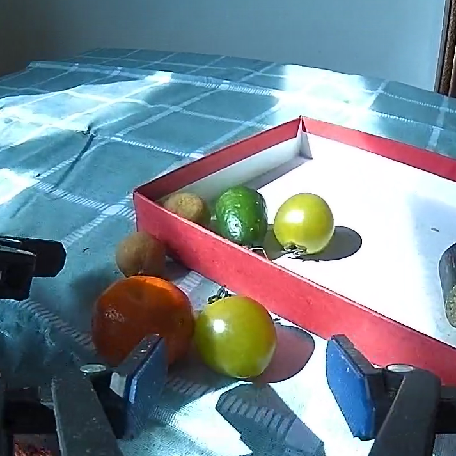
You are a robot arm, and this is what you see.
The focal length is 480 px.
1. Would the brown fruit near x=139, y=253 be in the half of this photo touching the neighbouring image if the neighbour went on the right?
no
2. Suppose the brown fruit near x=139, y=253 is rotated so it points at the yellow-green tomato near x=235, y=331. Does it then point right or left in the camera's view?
right
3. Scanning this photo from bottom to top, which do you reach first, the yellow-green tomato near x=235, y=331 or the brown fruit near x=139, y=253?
the yellow-green tomato
